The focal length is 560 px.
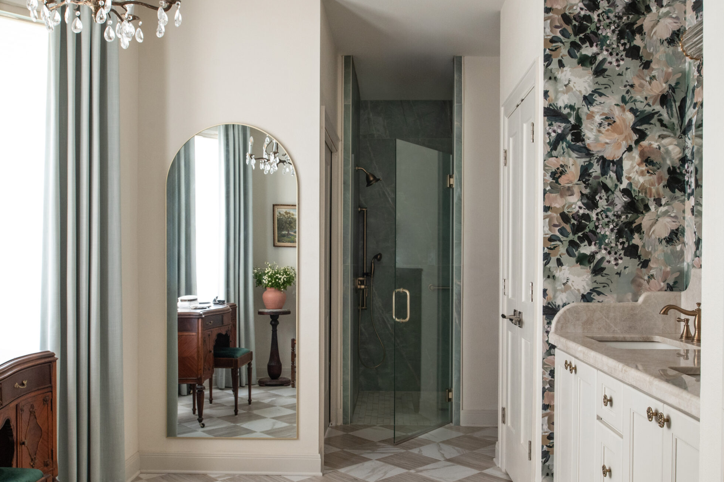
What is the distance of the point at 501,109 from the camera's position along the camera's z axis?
343cm

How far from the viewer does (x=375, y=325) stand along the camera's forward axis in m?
4.93

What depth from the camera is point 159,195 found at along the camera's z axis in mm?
3313

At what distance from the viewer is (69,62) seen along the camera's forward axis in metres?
2.76

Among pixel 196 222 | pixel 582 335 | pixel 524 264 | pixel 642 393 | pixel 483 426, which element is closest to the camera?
pixel 642 393

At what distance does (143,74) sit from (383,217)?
2.55 m

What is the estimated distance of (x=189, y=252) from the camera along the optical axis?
3.25 meters

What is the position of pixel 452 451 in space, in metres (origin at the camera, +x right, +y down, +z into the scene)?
(0.60, 1.37, 3.65)

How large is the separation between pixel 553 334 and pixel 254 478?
189 centimetres

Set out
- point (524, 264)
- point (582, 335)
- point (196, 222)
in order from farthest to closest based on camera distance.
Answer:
1. point (196, 222)
2. point (524, 264)
3. point (582, 335)

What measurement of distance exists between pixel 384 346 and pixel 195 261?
2150 mm

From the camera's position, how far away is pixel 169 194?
328cm

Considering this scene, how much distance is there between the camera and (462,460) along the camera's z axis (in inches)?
136

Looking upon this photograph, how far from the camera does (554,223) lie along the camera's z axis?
93.1 inches

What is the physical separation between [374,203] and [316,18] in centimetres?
225

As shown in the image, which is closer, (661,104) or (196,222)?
(661,104)

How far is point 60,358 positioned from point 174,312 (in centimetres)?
68

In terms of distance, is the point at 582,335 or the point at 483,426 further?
the point at 483,426

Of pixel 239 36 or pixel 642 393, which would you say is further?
pixel 239 36

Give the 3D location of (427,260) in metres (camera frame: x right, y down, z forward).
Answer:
(0.47, 0.14, 4.04)

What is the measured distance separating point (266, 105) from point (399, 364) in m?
1.94

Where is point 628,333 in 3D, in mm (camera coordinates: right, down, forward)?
(1106, 381, 2287)

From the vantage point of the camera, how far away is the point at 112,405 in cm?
290
